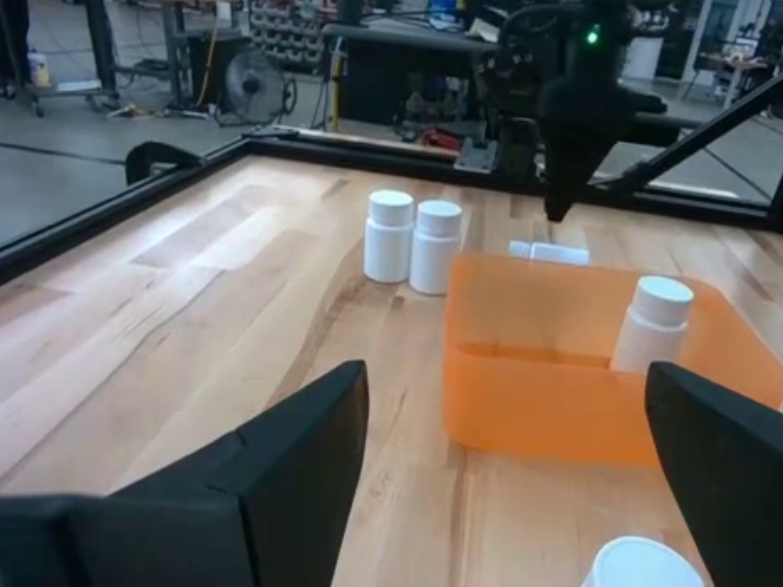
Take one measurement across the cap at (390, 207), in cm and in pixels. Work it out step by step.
True span: about 3.3 cm
Edges: (369, 207), (411, 207)
Span in pixels = 411 - 369 = 42 px
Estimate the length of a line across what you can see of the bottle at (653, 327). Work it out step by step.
True span: about 3.8 cm
Edges: (624, 318), (683, 337)
Span in pixels = sqrt((683 - 624)^2 + (337 - 318)^2) = 62 px
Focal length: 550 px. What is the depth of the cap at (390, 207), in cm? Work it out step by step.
Depth = focal length * true span / span in pixels = 550 * 3.3 / 42 = 43.2 cm
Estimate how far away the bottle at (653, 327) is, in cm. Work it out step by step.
Depth = focal length * true span / span in pixels = 550 * 3.8 / 62 = 33.7 cm
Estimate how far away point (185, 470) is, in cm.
6.3
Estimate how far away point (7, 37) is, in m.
3.077
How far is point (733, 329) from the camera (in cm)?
34.4
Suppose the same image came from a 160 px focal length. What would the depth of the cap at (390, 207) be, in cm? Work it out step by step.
Depth = focal length * true span / span in pixels = 160 * 3.3 / 42 = 12.6 cm
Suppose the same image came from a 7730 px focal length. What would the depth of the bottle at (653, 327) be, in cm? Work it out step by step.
Depth = focal length * true span / span in pixels = 7730 * 3.8 / 62 = 473.8 cm
